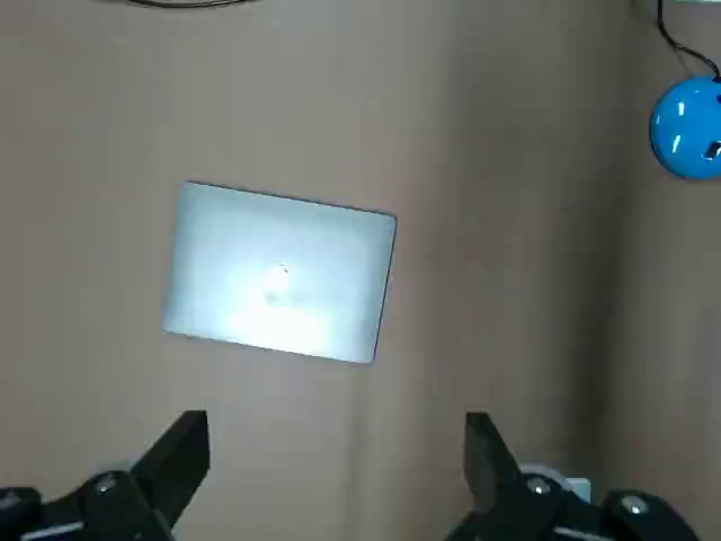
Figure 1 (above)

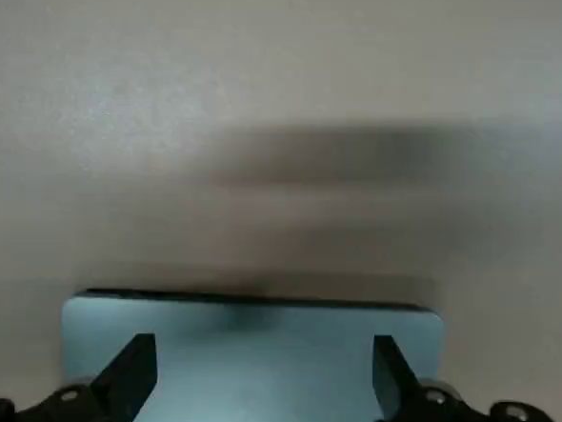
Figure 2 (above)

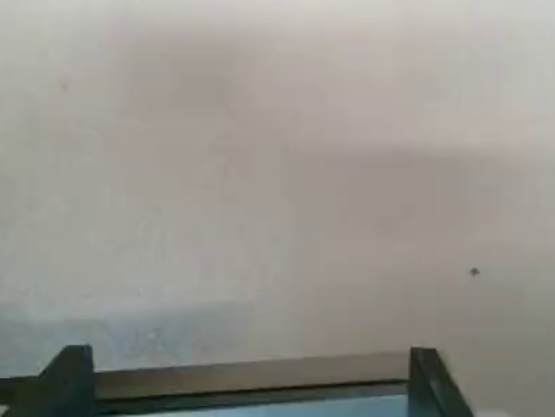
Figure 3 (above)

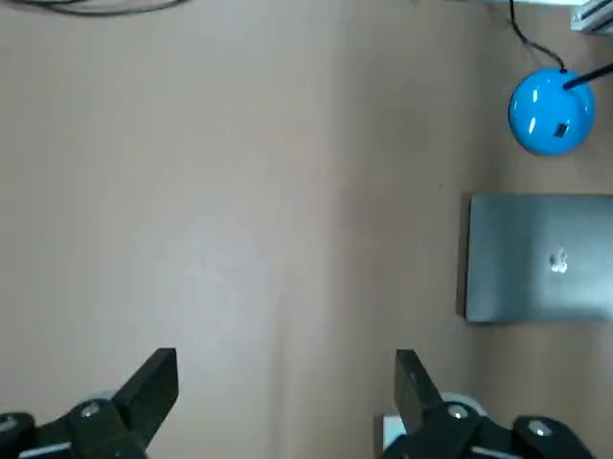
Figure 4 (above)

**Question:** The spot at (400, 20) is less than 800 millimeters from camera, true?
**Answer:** Yes.

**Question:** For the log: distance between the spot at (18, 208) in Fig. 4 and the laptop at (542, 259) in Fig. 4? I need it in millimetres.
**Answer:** Straight-line distance, the spot at (18, 208) in Fig. 4 to the laptop at (542, 259) in Fig. 4: 859 millimeters.

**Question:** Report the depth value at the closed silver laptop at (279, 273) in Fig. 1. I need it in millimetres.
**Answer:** The camera's distance to the closed silver laptop at (279, 273) in Fig. 1 comes out to 622 millimeters.

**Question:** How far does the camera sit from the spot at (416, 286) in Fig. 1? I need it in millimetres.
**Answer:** The z-distance from the camera to the spot at (416, 286) in Fig. 1 is 626 millimeters.

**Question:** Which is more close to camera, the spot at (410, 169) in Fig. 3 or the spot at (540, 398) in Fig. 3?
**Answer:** From the camera's viewpoint, the closer of the spot at (410, 169) in Fig. 3 and the spot at (540, 398) in Fig. 3 is the spot at (410, 169) in Fig. 3.

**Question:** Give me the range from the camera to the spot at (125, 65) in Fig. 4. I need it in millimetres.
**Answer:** The depth of the spot at (125, 65) in Fig. 4 is 581 millimeters.

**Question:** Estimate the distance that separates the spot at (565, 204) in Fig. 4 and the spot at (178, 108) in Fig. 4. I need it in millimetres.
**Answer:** The vector from the spot at (565, 204) in Fig. 4 to the spot at (178, 108) in Fig. 4 has a length of 651 millimeters.

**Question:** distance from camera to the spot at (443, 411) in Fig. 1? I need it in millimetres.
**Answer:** The camera depth at the spot at (443, 411) in Fig. 1 is 639 millimeters.

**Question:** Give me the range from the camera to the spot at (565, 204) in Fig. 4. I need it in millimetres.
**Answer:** Looking through the camera, the spot at (565, 204) in Fig. 4 is about 611 millimeters away.

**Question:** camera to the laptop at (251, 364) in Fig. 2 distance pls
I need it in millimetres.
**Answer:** The laptop at (251, 364) in Fig. 2 is at a depth of 201 millimeters.

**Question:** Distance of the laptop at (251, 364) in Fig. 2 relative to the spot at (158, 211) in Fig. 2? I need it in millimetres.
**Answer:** The vector from the spot at (158, 211) in Fig. 2 to the laptop at (251, 364) in Fig. 2 has a length of 98 millimeters.

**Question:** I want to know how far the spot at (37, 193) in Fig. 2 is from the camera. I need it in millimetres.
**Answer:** The spot at (37, 193) in Fig. 2 sits 192 millimeters from the camera.

